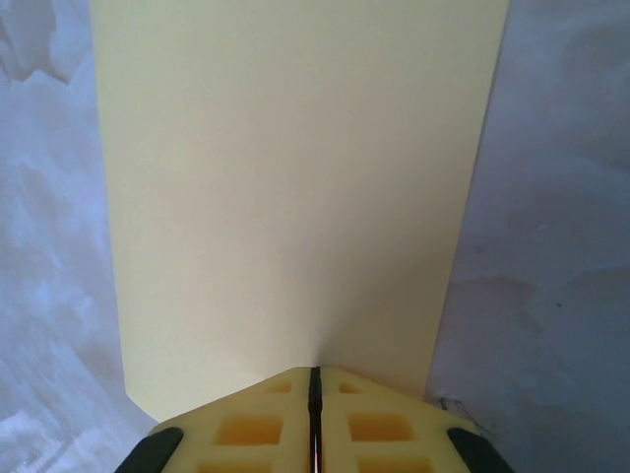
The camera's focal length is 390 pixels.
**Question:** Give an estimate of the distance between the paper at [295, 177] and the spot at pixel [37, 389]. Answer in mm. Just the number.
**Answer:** 185

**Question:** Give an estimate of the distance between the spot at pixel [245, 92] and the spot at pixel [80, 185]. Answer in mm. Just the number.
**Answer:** 76

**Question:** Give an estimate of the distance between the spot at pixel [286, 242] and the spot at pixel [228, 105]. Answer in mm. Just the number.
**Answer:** 34

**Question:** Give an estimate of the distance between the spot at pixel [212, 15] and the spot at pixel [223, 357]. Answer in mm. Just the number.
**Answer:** 86

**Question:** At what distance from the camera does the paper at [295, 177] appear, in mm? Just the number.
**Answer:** 84

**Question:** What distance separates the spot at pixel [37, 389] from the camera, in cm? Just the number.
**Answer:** 18.5

